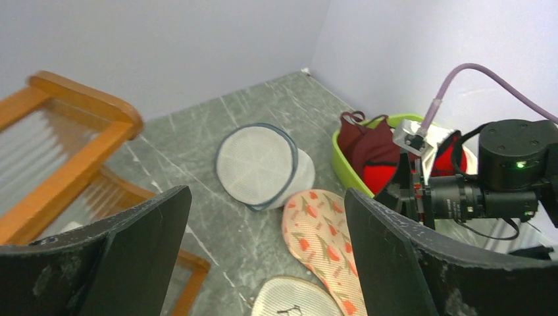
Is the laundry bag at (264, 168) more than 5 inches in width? yes
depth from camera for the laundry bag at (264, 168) 57.0 centimeters
